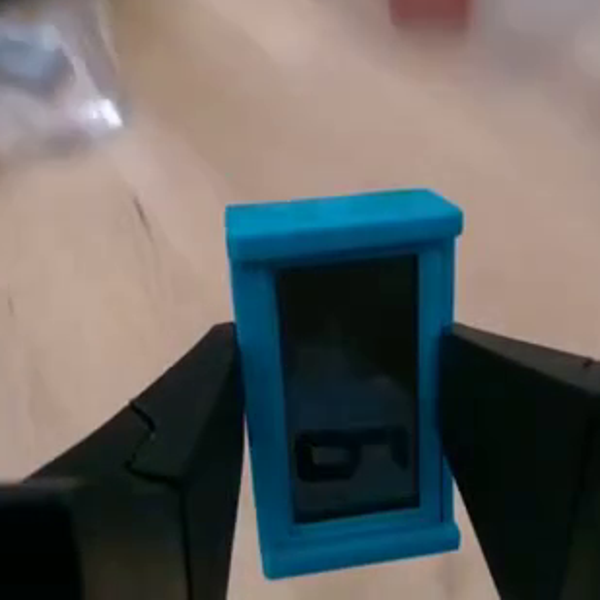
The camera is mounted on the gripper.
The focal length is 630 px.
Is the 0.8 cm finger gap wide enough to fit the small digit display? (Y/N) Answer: N
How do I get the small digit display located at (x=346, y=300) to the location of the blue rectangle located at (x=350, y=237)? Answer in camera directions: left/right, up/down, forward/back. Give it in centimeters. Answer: 0.0 cm right, 0.9 cm up, 0.3 cm back
